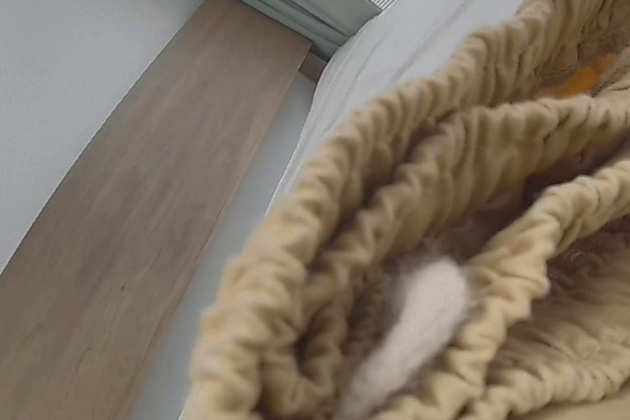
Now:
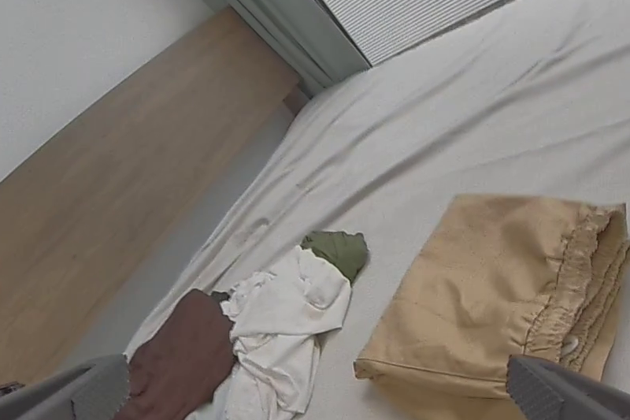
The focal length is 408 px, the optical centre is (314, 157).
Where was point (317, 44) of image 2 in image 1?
[321, 2]
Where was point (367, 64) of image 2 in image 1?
[377, 9]
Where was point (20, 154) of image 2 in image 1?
[42, 196]
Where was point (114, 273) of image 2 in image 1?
[169, 294]
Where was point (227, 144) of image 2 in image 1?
[253, 131]
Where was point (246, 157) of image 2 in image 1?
[277, 139]
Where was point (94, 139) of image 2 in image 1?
[114, 161]
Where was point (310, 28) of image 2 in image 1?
out of view
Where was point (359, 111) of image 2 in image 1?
[384, 58]
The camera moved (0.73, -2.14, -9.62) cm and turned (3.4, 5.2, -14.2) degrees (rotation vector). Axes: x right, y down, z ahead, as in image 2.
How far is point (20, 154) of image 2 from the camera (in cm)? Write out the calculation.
Match in image 1: (42, 196)
Lens distortion: too large to triangulate
Depth by eye ≈ 91.3 cm
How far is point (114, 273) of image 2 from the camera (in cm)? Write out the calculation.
Match in image 1: (169, 294)
Lens distortion: too large to triangulate
Depth by eye ≈ 94.3 cm
